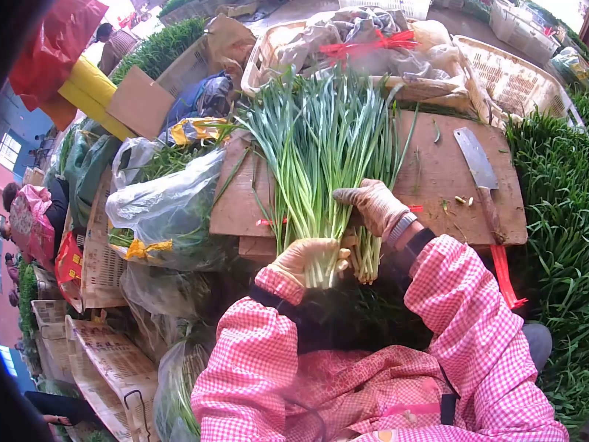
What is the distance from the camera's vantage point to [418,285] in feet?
0.759

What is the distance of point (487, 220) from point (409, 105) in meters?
0.342

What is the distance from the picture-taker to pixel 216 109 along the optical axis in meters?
0.669

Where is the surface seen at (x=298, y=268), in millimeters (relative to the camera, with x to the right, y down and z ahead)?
(5, 68, 322)

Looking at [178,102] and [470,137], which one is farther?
[178,102]

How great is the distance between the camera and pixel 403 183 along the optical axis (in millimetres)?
418

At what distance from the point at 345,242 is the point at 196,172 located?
1.173ft

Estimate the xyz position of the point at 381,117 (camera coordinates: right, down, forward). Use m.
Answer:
(0.189, -0.235, 0.445)

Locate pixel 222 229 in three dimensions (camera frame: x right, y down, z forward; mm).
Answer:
(-163, 19, 494)

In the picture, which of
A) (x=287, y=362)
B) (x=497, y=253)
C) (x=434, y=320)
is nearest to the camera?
(x=434, y=320)

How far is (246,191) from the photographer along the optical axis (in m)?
0.503

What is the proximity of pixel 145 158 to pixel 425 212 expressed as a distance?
0.809 m

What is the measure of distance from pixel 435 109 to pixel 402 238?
42.2 centimetres

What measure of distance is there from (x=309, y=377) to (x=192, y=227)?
413mm

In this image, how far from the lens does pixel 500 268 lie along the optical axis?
12.96 inches

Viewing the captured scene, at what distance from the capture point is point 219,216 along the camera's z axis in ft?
1.661

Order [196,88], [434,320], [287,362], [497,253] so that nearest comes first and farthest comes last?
1. [434,320]
2. [287,362]
3. [497,253]
4. [196,88]

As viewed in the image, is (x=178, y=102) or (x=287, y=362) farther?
(x=178, y=102)

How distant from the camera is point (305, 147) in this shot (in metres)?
0.425

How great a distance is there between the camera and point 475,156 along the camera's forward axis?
388mm

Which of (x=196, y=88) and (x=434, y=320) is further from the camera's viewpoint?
(x=196, y=88)

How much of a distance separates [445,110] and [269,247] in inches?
22.11

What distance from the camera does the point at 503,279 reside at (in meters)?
0.318
